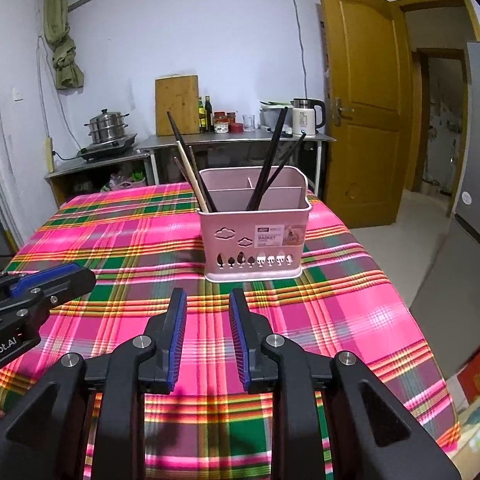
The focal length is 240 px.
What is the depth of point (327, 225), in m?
0.439
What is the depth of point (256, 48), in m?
1.292
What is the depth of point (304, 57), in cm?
129.7
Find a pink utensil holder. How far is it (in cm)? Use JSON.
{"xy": [259, 244], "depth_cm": 31.0}
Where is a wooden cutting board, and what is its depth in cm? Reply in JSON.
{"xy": [175, 94], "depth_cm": 145.3}
